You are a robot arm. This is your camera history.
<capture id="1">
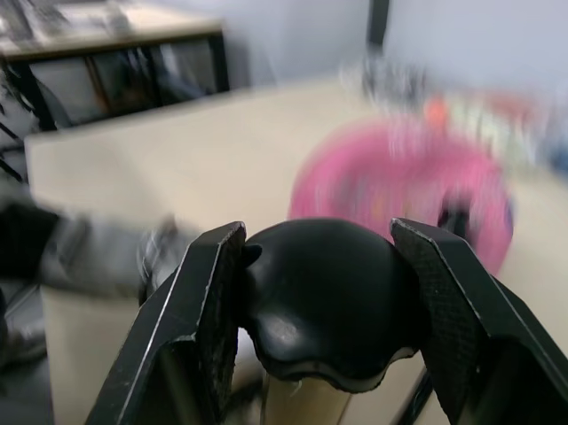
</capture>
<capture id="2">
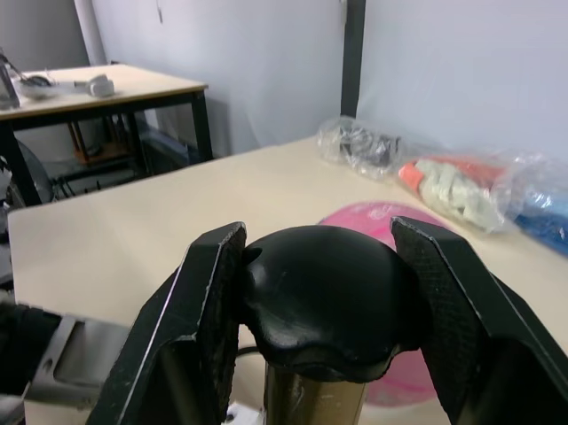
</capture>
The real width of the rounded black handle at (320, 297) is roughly 1.6 inches.
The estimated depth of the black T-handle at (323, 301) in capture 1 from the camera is 2.8 inches.
